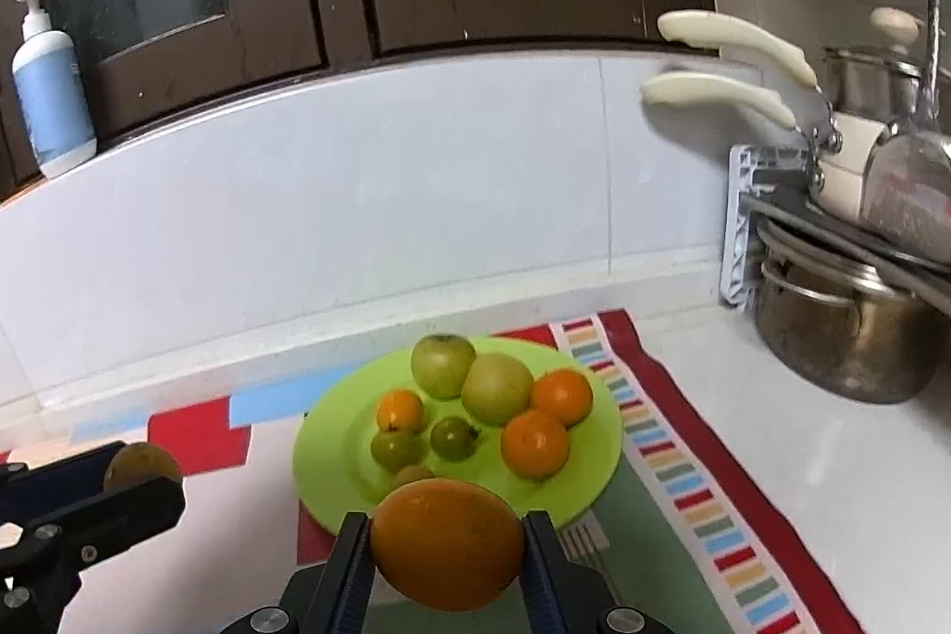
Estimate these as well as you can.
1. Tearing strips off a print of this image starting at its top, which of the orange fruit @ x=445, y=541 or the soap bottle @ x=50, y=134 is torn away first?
the soap bottle
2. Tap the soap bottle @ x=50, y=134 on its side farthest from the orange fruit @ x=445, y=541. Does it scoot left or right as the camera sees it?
right
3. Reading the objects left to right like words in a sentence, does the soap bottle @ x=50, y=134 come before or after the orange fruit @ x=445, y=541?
before
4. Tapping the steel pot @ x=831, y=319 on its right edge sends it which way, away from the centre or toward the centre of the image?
toward the centre
